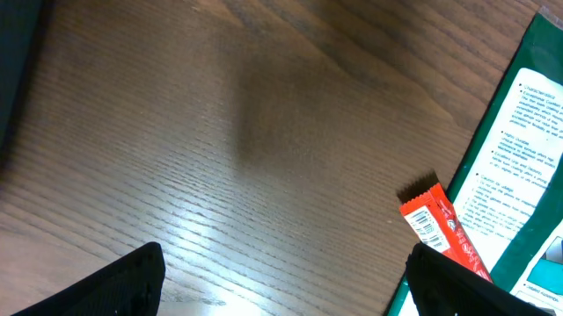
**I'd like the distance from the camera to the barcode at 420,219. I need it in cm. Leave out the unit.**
19

